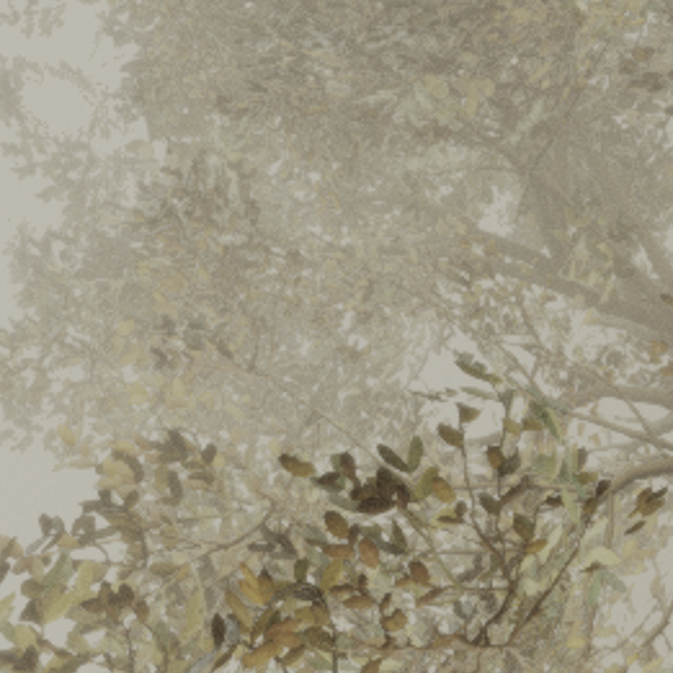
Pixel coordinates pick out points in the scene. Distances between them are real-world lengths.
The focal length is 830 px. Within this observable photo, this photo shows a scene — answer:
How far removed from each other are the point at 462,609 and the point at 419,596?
2.65ft

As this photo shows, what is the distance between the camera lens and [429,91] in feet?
19.8

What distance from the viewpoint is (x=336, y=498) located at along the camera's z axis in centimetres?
345

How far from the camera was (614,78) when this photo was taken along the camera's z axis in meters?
8.18

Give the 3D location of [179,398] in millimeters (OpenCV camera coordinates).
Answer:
(-858, 300, 4936)

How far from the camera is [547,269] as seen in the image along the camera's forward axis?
8.09m

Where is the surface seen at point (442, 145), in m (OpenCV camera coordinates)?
(0.90, -1.63, 6.77)

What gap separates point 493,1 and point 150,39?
3692 millimetres

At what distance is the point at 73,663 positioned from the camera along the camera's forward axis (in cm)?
382

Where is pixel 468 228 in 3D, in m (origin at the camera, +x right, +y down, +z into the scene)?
(1.23, -1.02, 7.50)

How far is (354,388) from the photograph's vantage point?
29.9 feet

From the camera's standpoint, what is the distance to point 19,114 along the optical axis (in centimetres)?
849

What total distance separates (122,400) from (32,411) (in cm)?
184

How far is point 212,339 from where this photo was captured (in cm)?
556

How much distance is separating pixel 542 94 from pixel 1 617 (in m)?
5.38

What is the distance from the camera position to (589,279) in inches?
266

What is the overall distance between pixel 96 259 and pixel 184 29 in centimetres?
307
